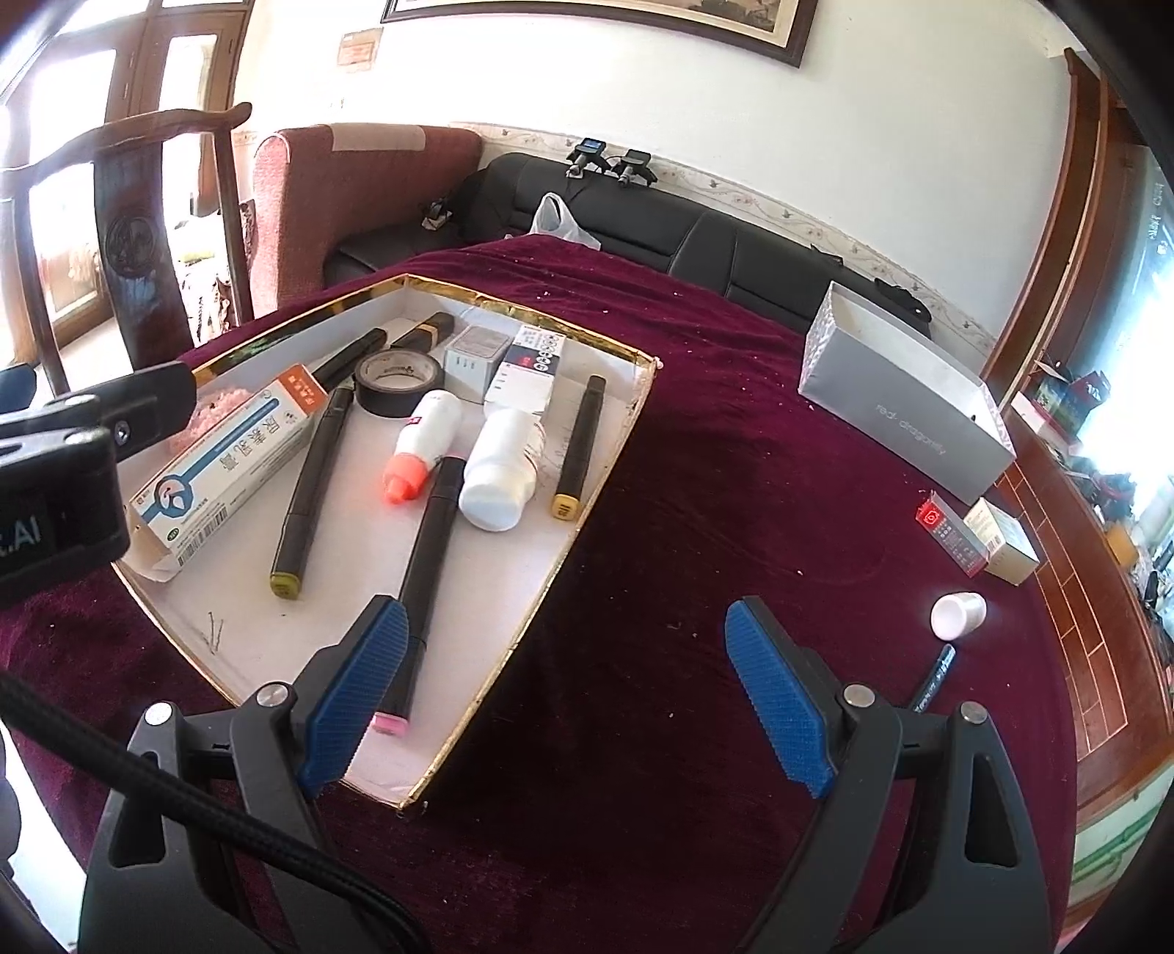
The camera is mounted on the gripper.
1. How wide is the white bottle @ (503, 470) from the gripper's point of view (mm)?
34 mm
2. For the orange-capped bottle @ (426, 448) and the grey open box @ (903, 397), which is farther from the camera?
the grey open box
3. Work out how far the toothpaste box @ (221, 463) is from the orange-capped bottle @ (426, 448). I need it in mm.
106 mm
